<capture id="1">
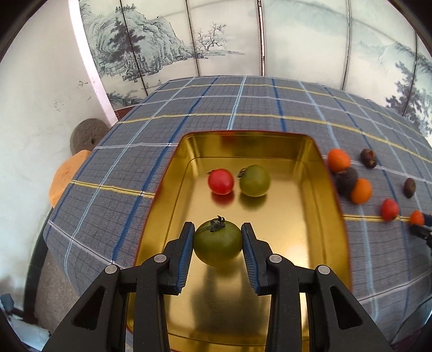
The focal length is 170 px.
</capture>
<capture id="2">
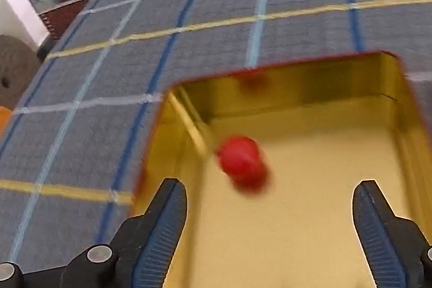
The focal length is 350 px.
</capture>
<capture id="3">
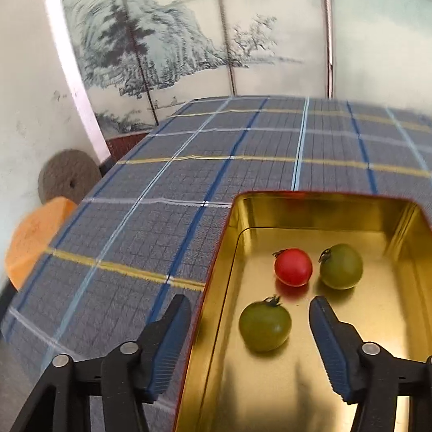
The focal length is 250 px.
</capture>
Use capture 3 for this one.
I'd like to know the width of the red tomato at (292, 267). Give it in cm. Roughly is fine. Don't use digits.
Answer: three centimetres
